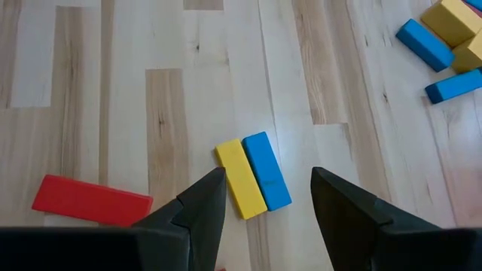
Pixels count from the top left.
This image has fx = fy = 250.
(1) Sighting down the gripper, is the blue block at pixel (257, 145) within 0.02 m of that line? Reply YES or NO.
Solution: NO.
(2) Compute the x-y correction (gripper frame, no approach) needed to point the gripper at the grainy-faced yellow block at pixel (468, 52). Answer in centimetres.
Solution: right: 26.9, up: 4.8
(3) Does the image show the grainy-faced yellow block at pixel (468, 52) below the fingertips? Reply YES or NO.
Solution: NO.
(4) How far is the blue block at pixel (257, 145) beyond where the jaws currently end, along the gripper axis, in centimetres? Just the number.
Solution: 12.7
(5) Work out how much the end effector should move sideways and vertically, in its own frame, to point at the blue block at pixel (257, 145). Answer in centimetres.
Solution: right: 0.2, down: 3.7
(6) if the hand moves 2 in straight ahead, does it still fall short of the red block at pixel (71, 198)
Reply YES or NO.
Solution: YES.
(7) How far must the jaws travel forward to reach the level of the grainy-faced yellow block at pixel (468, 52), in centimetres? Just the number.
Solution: 22.6
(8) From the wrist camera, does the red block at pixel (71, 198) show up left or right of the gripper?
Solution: left
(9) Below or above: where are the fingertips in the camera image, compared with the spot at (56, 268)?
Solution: Above.
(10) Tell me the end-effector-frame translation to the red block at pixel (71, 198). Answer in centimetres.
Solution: left: 15.6, down: 6.4, forward: 7.6
